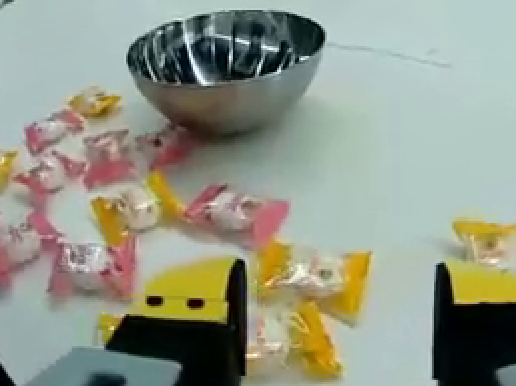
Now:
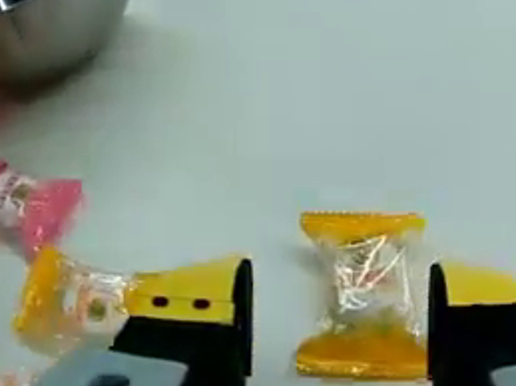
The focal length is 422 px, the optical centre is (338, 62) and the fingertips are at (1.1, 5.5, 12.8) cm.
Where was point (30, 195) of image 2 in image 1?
[258, 209]
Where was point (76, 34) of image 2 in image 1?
[272, 106]
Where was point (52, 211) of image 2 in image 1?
[270, 222]
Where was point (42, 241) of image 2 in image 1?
[264, 240]
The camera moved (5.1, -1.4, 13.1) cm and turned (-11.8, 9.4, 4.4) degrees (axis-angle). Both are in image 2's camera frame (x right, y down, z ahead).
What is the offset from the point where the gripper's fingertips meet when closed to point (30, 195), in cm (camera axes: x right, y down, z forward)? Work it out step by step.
In image 1: (258, 209)
Lens distortion: too large to triangulate
Depth ≈ 16.4 cm
Right of the camera ≈ -15.6 cm
Down from the camera ≈ 6.8 cm
Offset = (right, down, depth) - fingertips = (-15.6, 6.8, 16.4) - (1.1, 5.5, 12.8) = (-16.7, 1.3, 3.6) cm
Would closing now pinch that exact spot? no
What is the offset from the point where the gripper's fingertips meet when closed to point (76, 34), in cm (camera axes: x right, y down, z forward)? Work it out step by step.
In image 1: (272, 106)
Lens distortion: too large to triangulate
Depth ≈ 22.4 cm
Right of the camera ≈ -16.2 cm
Down from the camera ≈ -1.7 cm
Offset = (right, down, depth) - fingertips = (-16.2, -1.7, 22.4) - (1.1, 5.5, 12.8) = (-17.3, -7.2, 9.6) cm
Would closing now pinch that exact spot? no
